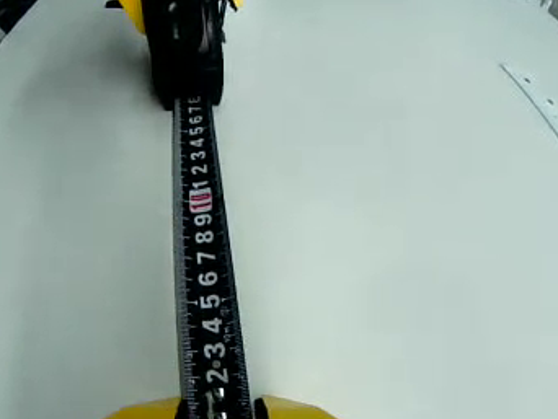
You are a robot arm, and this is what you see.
Compared with the blade located at (208, 261), is the case located at (183, 39) closer to the camera? (Y/N)
Answer:
N
How far into the scene is the spot at pixel (198, 202), counting from the camera?
Answer:
15.8 cm
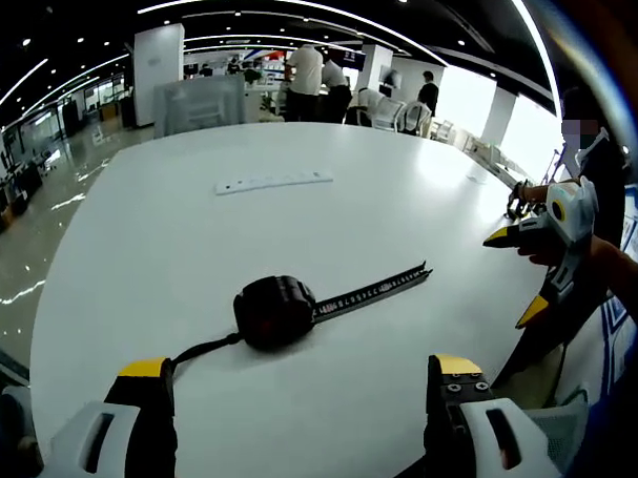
Compared with the case located at (275, 312), is the table located at (269, 227) closer to the camera? (Y/N)
Answer:
N
How far into the scene is the spot at pixel (400, 397), counting from the camera?
Answer:
20.4 cm
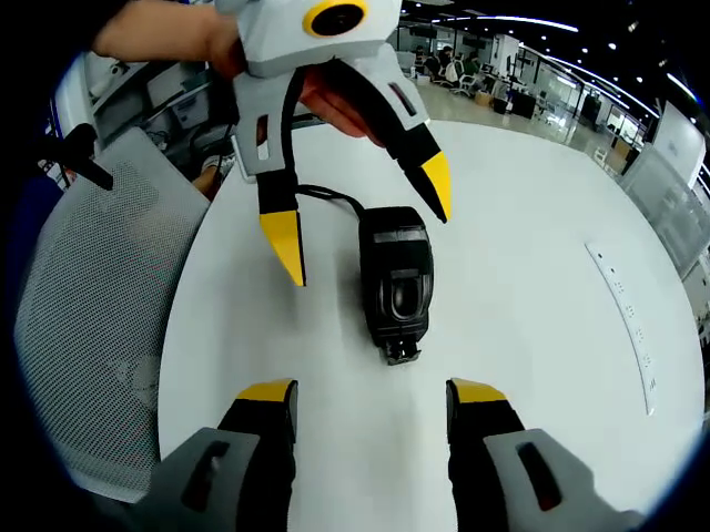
Compared with the spot at pixel (437, 132), is the tape measure located at (398, 280) closer to the camera? (Y/N)
Answer:
Y
How far into the scene is the spot at pixel (530, 316), counting from the camera?
Answer:
18.4 cm
